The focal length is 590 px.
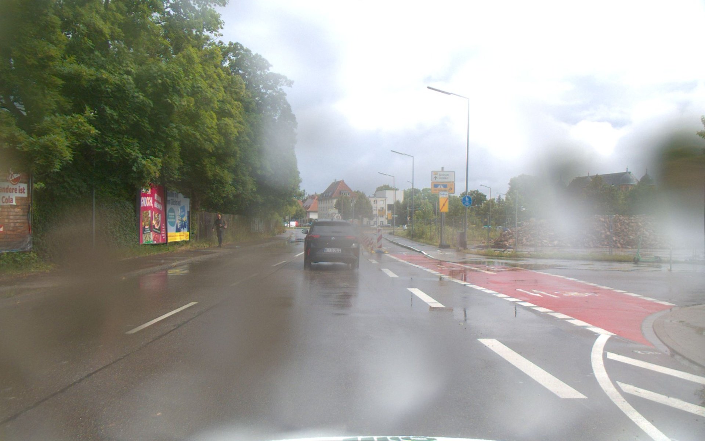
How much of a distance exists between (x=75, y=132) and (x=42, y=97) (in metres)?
1.01

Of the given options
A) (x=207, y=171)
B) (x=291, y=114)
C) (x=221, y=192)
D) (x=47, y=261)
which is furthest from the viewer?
(x=291, y=114)

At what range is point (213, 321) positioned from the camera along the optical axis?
8.99 metres

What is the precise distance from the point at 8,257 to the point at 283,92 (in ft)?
116

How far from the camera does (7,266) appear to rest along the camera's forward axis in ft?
49.1

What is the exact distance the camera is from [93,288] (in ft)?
46.2

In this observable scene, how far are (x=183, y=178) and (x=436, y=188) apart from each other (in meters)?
18.5

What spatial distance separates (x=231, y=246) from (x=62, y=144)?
71.8 ft

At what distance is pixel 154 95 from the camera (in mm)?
17411

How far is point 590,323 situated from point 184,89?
1327 cm

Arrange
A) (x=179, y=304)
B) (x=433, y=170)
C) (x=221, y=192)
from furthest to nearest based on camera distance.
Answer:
(x=433, y=170) → (x=221, y=192) → (x=179, y=304)

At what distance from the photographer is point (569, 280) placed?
1636 cm

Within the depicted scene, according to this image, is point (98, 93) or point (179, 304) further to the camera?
point (98, 93)

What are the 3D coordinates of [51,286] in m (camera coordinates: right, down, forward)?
(-6.82, 1.46, 13.17)

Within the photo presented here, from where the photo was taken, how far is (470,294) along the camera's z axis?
33.4 m

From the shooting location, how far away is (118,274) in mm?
16063

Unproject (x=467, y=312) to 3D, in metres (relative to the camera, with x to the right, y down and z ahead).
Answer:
(6.15, 5.12, 33.37)

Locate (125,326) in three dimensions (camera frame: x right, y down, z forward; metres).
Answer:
(-3.38, 1.52, 8.61)

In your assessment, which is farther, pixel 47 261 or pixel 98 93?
pixel 47 261

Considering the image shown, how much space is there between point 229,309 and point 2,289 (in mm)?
5598

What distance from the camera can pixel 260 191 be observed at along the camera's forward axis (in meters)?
47.5

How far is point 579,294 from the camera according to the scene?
1310 centimetres

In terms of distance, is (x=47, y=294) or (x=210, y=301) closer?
(x=210, y=301)
